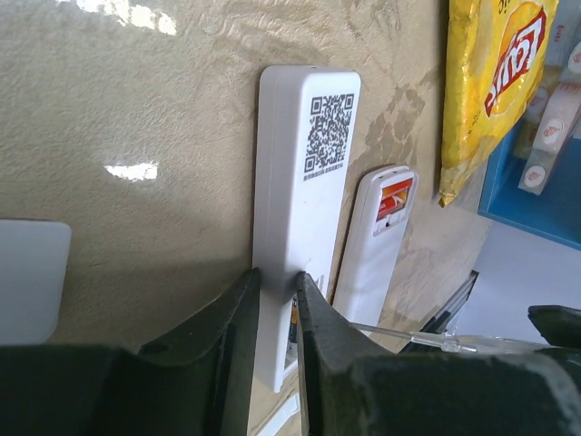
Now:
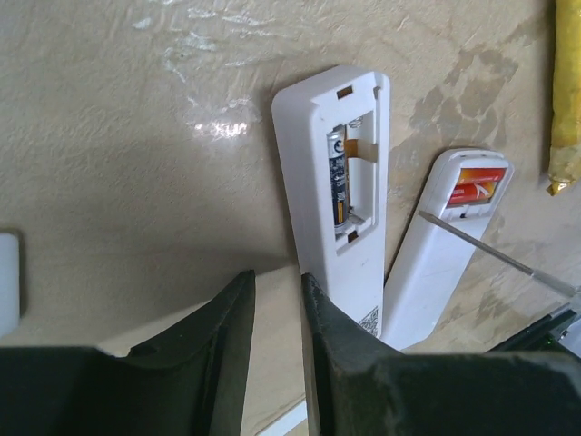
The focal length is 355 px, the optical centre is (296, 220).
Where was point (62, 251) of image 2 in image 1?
[100, 247]
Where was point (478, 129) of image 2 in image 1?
[402, 150]
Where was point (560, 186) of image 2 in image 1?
[447, 199]
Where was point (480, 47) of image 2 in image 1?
[406, 86]
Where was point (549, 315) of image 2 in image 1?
[434, 317]
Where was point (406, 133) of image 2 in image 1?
[362, 148]
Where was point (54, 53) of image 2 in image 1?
[139, 42]
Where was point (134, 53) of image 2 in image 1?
[199, 52]
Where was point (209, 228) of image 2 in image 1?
[225, 226]
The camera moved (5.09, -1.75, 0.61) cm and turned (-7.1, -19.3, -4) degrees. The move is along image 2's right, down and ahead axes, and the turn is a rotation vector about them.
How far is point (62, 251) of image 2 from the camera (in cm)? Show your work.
Same point in image 1: (100, 247)
Lens distortion: small
Without the rotation = (100, 247) rotated by (7.1, 19.3, 4) degrees = (236, 194)
Disparity in x = 236 - 62 = 174 px
Pixels from centre = 236 - 296 = -60 px
Depth = (focal length · move right - pixels from centre · move ahead) / disparity = (355 · 5.09 - (-60) · 0.61) / 174 = (1806.95 - (-36.6)) / 174 = 1843.55 / 174 = 10.6 cm
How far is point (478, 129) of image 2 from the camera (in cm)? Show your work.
Same point in image 1: (402, 150)
Lens distortion: small
Without the rotation = (402, 150) rotated by (7.1, 19.3, 4) degrees = (569, 99)
Disparity in x = 569 - 478 = 91 px
Pixels from centre = 569 - 296 = 273 px
Depth = (focal length · move right - pixels from centre · move ahead) / disparity = (355 · 5.09 - 273 · 0.61) / 91 = (1806.95 - 166.53) / 91 = 1640.42 / 91 = 18.0 cm
